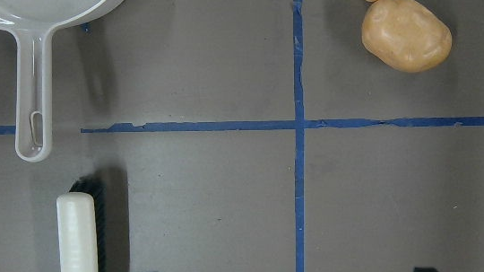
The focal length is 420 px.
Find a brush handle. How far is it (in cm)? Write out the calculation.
Location: (75, 206)
Edge pixels: (60, 263), (97, 260)
Apparent size = √((97 − 60)² + (263 − 260)²) = 37 px
Physical size ≈ 3.8 cm
Depth = focal length × physical size / apparent size = 420 × 3.8 / 37 = 43.1 cm
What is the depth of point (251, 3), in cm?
45.7
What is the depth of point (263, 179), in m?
0.479
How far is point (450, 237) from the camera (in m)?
0.481
